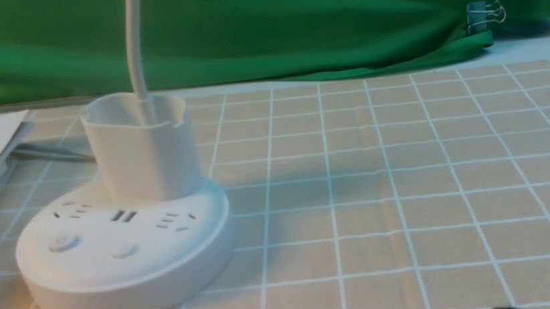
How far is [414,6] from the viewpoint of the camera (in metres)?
0.613

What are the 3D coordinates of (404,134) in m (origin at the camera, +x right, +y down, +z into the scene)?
(0.111, -0.018, 0.512)

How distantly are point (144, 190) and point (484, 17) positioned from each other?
0.395m

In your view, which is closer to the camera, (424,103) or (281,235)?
(281,235)

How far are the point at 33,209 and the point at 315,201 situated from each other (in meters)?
0.217

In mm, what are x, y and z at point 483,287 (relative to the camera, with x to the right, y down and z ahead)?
(123, 78, 344)

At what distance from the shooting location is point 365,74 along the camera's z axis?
626mm

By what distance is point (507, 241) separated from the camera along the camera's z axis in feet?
1.231

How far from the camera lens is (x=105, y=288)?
353 mm

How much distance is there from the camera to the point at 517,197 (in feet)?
1.355

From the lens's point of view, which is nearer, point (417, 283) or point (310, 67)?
point (417, 283)

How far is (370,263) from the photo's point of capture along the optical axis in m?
0.377

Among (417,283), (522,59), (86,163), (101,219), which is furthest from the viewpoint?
(522,59)

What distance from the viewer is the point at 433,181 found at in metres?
0.446

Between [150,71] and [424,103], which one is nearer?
[424,103]

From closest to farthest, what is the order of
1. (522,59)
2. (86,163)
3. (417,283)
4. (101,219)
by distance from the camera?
(417,283) < (101,219) < (86,163) < (522,59)

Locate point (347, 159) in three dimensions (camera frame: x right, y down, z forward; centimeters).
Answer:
(5.9, 0.4, 49.0)

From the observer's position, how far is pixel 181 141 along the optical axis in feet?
1.316

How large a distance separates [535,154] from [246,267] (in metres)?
0.244

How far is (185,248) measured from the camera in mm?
371

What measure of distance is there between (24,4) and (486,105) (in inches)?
17.41

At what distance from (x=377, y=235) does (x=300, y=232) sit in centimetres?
5.4

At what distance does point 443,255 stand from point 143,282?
18.2 cm
